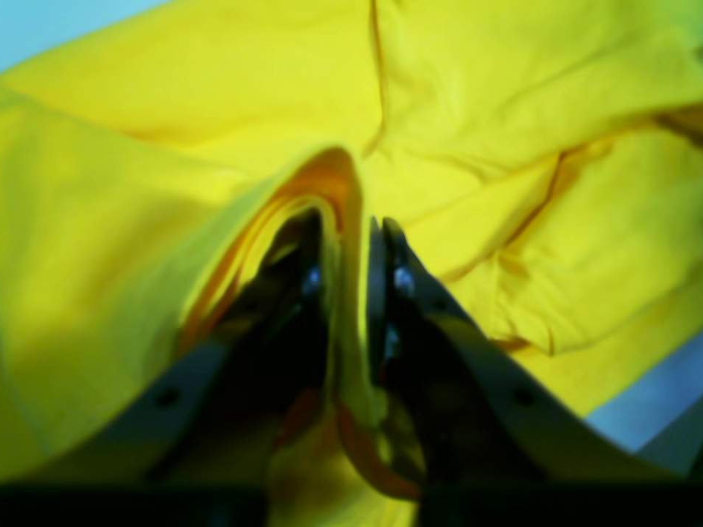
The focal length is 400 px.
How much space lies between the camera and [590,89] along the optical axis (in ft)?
0.621

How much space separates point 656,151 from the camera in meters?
0.207

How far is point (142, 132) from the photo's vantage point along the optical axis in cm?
15.9

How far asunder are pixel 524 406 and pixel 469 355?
0.013m

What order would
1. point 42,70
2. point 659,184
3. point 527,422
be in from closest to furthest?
point 527,422 → point 42,70 → point 659,184

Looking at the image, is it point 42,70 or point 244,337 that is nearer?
point 244,337

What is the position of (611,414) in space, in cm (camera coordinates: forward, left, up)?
(20.6, -13.6, -7.9)

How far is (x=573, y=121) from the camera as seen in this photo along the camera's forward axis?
0.615ft

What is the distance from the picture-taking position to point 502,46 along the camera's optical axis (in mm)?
191

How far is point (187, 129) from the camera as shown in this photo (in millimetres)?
164

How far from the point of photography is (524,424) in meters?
0.058

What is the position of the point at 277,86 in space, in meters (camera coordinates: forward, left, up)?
(0.172, 0.032, 0.076)

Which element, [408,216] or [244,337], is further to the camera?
[408,216]

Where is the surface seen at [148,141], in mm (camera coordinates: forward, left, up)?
(161, 82, 49)

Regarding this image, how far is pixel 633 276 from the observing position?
0.192 meters

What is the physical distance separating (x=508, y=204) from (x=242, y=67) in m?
0.133

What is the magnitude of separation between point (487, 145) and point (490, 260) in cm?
5.3

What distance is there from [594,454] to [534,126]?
0.551 feet

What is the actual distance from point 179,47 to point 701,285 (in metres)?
0.280

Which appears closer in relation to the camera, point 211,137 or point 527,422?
point 527,422

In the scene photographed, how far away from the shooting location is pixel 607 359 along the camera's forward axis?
7.91 inches

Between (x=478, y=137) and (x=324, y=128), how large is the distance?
0.070m

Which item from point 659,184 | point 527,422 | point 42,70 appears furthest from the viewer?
point 659,184
